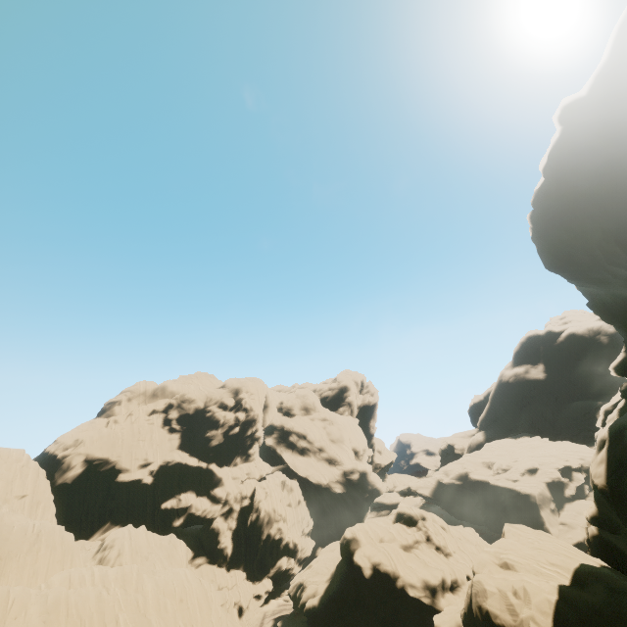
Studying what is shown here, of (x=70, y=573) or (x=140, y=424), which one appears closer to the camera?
(x=70, y=573)

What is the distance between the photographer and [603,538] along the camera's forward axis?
26.7 m

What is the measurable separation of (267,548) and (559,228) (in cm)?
6182

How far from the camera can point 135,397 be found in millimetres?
66938

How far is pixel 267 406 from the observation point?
74.6m

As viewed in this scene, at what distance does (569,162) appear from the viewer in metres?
29.4

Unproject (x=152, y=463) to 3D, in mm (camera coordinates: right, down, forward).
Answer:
(-28257, 26368, 54969)

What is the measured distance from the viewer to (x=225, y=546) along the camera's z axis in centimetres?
4856

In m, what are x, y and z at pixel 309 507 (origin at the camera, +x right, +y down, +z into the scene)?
(-0.96, 42.18, 68.00)

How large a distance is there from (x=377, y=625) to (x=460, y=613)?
17358 mm

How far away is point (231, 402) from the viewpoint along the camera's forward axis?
6588cm

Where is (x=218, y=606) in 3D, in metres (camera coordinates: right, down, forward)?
(-11.26, 34.95, 37.34)

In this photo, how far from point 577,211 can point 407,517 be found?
38172 millimetres

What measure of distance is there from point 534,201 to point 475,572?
1378 inches

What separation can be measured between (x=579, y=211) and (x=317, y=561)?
53585 millimetres

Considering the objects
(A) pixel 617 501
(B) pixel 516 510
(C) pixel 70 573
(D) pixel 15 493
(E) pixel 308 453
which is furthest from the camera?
(E) pixel 308 453

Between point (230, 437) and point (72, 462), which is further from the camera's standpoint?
point (230, 437)

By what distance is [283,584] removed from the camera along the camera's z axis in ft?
179

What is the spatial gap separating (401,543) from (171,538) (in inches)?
1312

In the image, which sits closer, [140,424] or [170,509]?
[170,509]

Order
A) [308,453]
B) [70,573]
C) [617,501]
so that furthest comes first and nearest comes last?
[308,453] → [70,573] → [617,501]

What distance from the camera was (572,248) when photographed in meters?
31.5

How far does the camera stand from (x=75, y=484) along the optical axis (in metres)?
48.6
